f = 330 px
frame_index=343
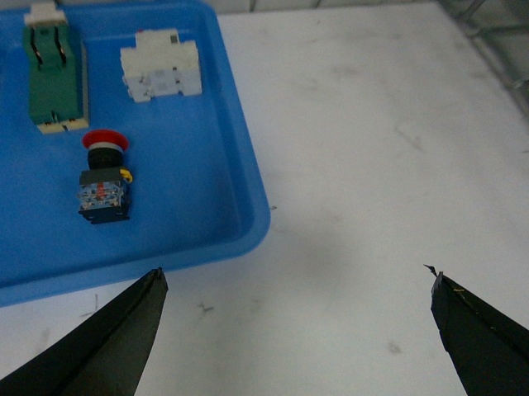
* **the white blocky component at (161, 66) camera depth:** 12.7 inches
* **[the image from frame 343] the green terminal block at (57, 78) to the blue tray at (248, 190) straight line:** 8.6 inches
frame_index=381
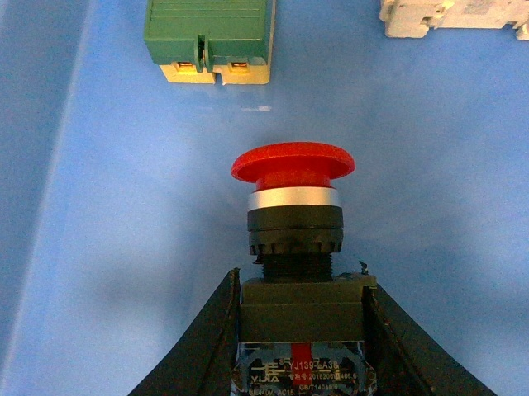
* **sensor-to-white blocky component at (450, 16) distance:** 4.8 inches
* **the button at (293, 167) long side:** 1.4 inches
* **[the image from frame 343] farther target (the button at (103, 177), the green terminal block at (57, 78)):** The green terminal block
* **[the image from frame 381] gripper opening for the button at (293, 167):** 0.4 inches
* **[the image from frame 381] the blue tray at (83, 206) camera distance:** 5.0 inches
